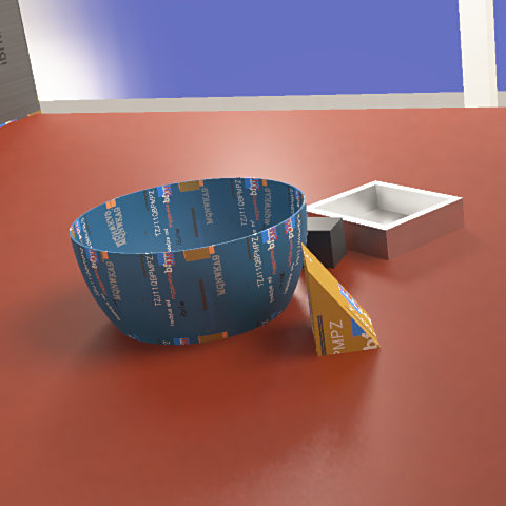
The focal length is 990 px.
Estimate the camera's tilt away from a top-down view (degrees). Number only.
70
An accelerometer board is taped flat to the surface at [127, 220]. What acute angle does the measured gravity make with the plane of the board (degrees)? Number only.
6
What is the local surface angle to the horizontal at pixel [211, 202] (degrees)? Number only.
84
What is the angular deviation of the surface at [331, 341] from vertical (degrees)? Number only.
0
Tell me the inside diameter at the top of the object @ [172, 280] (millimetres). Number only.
165
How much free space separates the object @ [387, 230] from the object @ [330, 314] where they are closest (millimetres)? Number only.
102
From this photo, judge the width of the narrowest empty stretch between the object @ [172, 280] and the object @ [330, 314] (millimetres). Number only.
10
